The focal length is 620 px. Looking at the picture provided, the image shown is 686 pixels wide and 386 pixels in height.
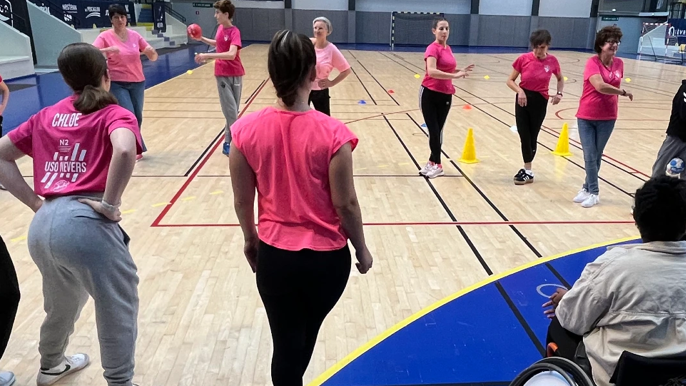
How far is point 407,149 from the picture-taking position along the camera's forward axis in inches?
348

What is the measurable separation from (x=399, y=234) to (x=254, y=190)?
10.6 ft

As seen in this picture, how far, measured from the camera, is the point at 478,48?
30.3 m

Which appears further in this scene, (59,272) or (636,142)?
(636,142)

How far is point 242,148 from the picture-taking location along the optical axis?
2.21 m

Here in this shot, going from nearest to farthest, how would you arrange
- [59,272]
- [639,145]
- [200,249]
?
1. [59,272]
2. [200,249]
3. [639,145]

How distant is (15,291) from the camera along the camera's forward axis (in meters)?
2.93

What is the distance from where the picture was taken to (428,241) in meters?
5.26

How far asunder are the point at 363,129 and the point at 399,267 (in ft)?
19.2

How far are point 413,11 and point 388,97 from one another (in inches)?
729

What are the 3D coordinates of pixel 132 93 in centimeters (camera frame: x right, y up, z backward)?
(-241, 112, -744)

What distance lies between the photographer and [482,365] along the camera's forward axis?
10.7 feet

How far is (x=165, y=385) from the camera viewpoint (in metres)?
3.15

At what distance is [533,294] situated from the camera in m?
4.15

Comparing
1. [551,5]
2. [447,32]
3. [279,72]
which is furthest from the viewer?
[551,5]

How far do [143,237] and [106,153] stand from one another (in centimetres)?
295

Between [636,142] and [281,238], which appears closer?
[281,238]

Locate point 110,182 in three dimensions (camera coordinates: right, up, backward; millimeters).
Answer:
(-883, 32, -2426)

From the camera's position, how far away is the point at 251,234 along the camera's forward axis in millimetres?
2387

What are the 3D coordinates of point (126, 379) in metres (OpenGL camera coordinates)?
(-0.99, -0.86, -2.83)

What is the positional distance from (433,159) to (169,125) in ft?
16.4

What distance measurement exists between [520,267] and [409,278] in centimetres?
88

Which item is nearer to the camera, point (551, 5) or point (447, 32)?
point (447, 32)
